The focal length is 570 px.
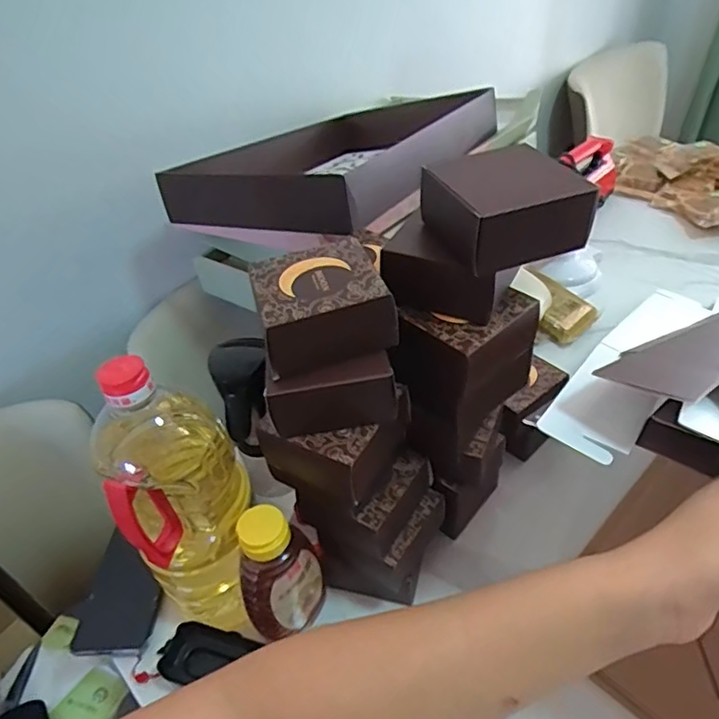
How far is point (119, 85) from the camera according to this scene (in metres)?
0.51

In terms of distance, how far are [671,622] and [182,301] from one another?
2.379 feet

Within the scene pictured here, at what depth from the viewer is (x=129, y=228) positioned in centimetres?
71.0

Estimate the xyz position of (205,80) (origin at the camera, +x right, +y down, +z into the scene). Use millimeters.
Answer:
(-184, -334, 679)

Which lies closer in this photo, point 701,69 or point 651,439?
point 651,439

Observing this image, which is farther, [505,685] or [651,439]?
[651,439]

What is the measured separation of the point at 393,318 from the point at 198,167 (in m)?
0.42

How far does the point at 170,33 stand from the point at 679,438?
58.2cm

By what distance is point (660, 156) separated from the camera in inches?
44.02

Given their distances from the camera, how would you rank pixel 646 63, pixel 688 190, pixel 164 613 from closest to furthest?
pixel 164 613
pixel 688 190
pixel 646 63

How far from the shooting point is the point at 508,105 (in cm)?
87.1

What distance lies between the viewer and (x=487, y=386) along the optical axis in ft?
1.50

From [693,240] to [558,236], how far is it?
2.357 feet

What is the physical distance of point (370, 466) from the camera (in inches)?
17.59

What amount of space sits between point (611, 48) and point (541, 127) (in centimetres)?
32.9

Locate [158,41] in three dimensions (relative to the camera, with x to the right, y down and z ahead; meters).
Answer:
(-0.195, -0.308, 0.551)

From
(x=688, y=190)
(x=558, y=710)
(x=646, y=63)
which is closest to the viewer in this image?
(x=558, y=710)

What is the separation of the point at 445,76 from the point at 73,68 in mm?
916

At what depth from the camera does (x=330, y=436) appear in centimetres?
41.5

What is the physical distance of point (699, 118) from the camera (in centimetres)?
168.7

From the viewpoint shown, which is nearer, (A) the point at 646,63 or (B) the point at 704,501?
(B) the point at 704,501

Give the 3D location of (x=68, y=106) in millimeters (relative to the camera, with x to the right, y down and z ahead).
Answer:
(-223, -194, 437)

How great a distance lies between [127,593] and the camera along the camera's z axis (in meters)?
0.57
